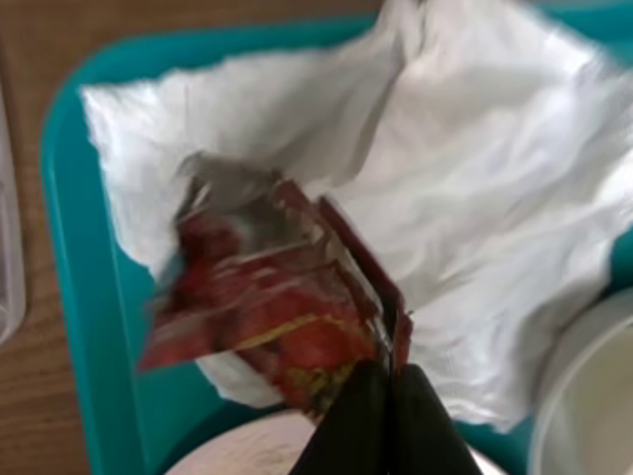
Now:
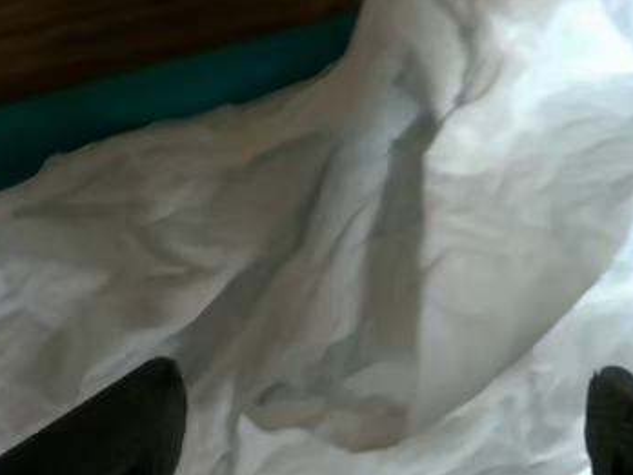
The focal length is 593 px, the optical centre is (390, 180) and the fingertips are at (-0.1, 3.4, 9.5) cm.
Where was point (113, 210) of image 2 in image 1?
[252, 89]
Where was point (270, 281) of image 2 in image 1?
[316, 141]
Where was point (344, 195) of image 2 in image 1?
[362, 100]
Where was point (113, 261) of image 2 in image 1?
[242, 117]
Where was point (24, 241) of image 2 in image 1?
[205, 98]
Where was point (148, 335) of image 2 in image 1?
[254, 157]
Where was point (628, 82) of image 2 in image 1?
[505, 68]
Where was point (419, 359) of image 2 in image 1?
[364, 167]
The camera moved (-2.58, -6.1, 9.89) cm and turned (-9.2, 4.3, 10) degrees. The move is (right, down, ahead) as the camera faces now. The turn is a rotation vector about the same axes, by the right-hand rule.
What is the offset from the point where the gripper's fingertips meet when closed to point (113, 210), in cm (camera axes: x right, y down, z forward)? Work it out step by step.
In image 1: (252, 89)
Lens distortion: small
Corrected for the turn = (252, 89) rotated by (9.2, -4.3, -10) degrees = (175, 17)
Parallax in y = 17 − 210 = -193 px
Pixels from centre = 17 − 180 = -163 px
Depth = (focal length × move down − pixels from centre × move ahead) ÷ parallax = (593 × (-6.1) − (-163) × 9.89) ÷ (-193) = (-3617.3 − (-1612.07)) ÷ (-193) = -2005.23 ÷ (-193) = 10.4 cm
Right of the camera = (x − centre x) × depth ÷ focal length = (113 − 390) × 10.4 ÷ 593 = -4.9 cm
Down from the camera = (y − centre y) × depth ÷ focal length = (210 − 180) × 10.4 ÷ 593 = 0.5 cm
Offset = (right, down, depth) − fingertips = (-4.9, 0.5, 10.4) − (-0.1, 3.4, 9.5) = (-4.8, -2.9, 0.9) cm
Between the fingers? no
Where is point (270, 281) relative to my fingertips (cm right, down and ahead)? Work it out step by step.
In image 1: (316, 141)
Lens distortion: small
Corrected for the turn = (316, 141) rotated by (9.2, -4.3, -10) degrees = (254, 61)
Parallax in y = 61 − 281 = -220 px
Pixels from centre = 61 − 180 = -119 px
Depth = (focal length × move down − pixels from centre × move ahead) ÷ parallax = (593 × (-6.1) − (-119) × 9.89) ÷ (-220) = (-3617.3 − (-1176.91)) ÷ (-220) = -2440.39 ÷ (-220) = 11.1 cm
Right of the camera = (x − centre x) × depth ÷ focal length = (270 − 390) × 11.1 ÷ 593 = -2.2 cm
Down from the camera = (y − centre y) × depth ÷ focal length = (281 − 180) × 11.1 ÷ 593 = 1.9 cm
Offset = (right, down, depth) − fingertips = (-2.2, 1.9, 11.1) − (-0.1, 3.4, 9.5) = (-2.1, -1.5, 1.6) cm
Between the fingers? no
